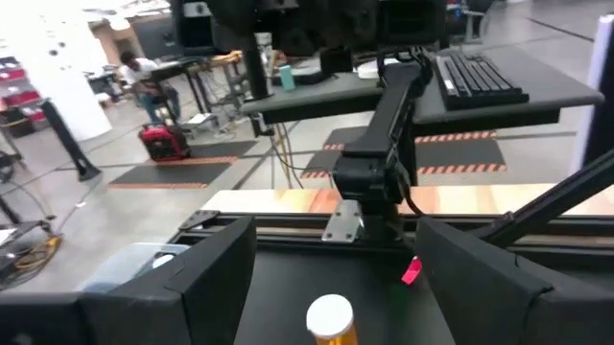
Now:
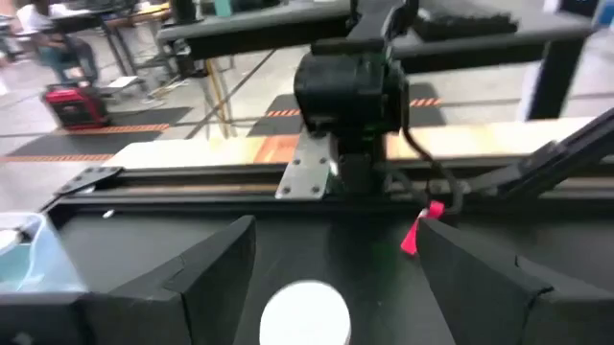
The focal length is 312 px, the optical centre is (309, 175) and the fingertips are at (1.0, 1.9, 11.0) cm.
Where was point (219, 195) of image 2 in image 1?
[284, 235]
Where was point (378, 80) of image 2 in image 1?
[381, 179]
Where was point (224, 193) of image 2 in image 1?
[288, 234]
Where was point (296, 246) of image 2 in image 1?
[333, 275]
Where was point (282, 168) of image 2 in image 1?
[327, 217]
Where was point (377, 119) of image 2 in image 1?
[385, 198]
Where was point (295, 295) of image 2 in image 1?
[321, 303]
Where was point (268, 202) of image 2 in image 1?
[316, 243]
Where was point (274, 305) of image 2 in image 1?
[309, 312]
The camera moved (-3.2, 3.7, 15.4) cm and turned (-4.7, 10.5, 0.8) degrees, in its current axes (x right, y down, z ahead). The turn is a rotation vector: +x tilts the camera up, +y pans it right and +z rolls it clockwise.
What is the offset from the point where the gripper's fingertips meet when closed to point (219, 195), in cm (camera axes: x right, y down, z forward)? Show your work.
Same point in image 1: (284, 235)
Lens distortion: small, but the parallax is too slight for a reliable depth
Depth by eye ≈ 34.2 cm
Right of the camera = (x − centre x) × depth ÷ focal length = (219 − 309) × 34.2 ÷ 312 = -9.9 cm
Down from the camera = (y − centre y) × depth ÷ focal length = (195 − 175) × 34.2 ÷ 312 = 2.2 cm
Offset = (right, down, depth) − fingertips = (-9.9, 2.2, 34.2) − (1.0, 1.9, 11.0) = (-10.9, 0.3, 23.2) cm
Would the fingertips close on that exact spot? no
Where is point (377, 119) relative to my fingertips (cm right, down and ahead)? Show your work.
Same point in image 1: (385, 198)
Lens distortion: small
Corrected for the turn = (385, 198) rotated by (4.7, -10.5, -0.8) degrees = (326, 171)
Disparity in y = 171 − 119 = 52 px
Pixels from centre = 171 − 175 = -4 px
Depth = (focal length × move down − pixels from centre × move ahead) ÷ disparity = (312 × 3.7 − (-4) × 15.4) ÷ 52 = (1154.4 − (-61.6)) ÷ 52 = 1216 ÷ 52 = 23.4 cm
Right of the camera = (x − centre x) × depth ÷ focal length = (377 − 309) × 23.4 ÷ 312 = 5.1 cm
Down from the camera = (y − centre y) × depth ÷ focal length = (119 − 175) × 23.4 ÷ 312 = -4.2 cm
Offset = (right, down, depth) − fingertips = (5.1, -4.2, 23.4) − (1.0, 1.9, 11.0) = (4.1, -6.1, 12.4) cm
Would the fingertips close on that exact spot? no
